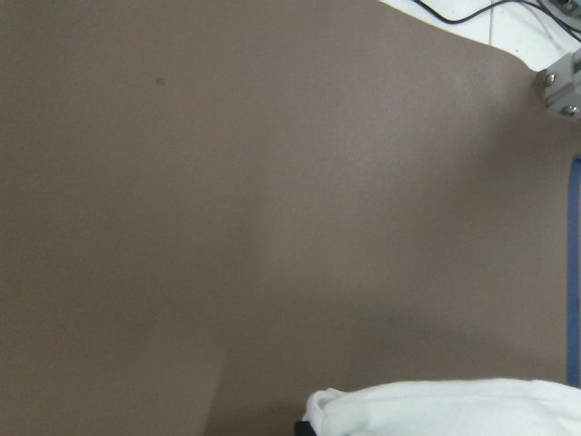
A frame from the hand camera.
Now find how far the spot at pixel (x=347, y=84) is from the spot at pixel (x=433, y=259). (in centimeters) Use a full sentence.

The estimated distance from the spot at pixel (x=347, y=84) to the spot at pixel (x=433, y=259) is 11.7 centimeters.

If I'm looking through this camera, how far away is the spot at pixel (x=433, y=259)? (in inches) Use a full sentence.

Looking through the camera, the spot at pixel (x=433, y=259) is about 9.6 inches away.

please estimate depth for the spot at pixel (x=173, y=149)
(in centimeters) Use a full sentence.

Relative to the camera, the spot at pixel (x=173, y=149) sits at a depth of 21.5 centimeters.

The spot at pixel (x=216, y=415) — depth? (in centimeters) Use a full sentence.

The spot at pixel (x=216, y=415) is at a depth of 18.7 centimeters.

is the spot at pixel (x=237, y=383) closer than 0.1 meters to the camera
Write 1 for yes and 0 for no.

0

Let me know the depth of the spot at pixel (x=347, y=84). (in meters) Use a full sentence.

The spot at pixel (x=347, y=84) has a depth from the camera of 0.259 meters.

